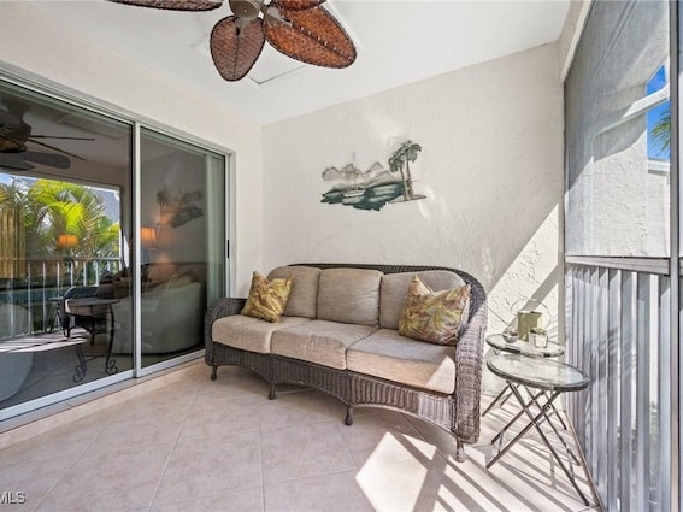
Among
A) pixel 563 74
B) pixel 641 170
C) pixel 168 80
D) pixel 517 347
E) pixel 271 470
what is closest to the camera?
pixel 641 170

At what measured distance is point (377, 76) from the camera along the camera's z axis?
2.68 meters

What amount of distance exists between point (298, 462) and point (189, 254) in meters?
2.18

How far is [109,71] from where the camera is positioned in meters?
2.19

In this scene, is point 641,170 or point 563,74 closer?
point 641,170

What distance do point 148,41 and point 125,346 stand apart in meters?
2.42

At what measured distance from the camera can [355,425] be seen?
1.96 metres

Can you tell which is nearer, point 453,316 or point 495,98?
point 453,316

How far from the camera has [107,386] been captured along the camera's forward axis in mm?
2258

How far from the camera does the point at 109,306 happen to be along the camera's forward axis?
2.33m

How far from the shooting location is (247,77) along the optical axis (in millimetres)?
2631

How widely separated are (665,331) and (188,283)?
10.6ft

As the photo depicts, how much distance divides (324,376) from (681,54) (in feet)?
6.99

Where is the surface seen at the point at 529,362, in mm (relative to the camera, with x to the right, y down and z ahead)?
(1049, 595, 1712)

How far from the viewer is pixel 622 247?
1.33 meters

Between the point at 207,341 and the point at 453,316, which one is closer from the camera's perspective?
the point at 453,316

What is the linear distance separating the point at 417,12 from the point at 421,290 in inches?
73.6

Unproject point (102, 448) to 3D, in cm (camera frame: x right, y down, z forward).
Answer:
(-138, 111, 163)

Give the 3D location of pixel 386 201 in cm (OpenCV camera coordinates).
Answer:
(43, -53, 292)

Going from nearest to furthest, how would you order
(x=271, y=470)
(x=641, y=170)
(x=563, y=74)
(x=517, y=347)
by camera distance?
(x=641, y=170) → (x=271, y=470) → (x=517, y=347) → (x=563, y=74)

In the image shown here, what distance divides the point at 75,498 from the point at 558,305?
309 centimetres

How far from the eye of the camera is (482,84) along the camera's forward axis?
254cm

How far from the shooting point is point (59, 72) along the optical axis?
1909mm
